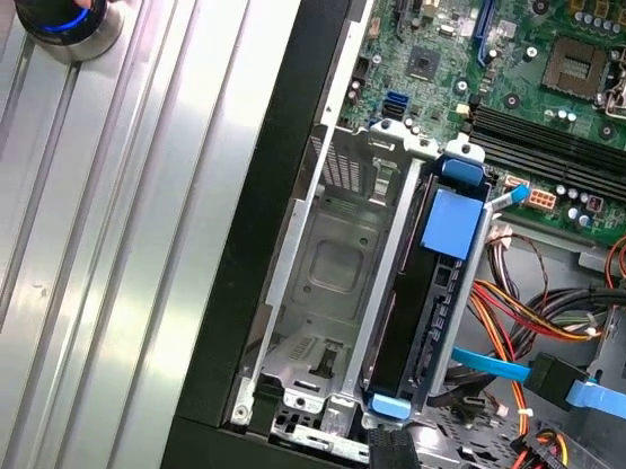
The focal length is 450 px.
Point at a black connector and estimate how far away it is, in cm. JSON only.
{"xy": [553, 377], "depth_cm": 14.3}
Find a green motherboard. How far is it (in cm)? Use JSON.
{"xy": [426, 53], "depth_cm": 33.0}
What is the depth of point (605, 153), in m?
0.33
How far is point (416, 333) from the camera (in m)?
0.20
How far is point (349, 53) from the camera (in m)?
0.18
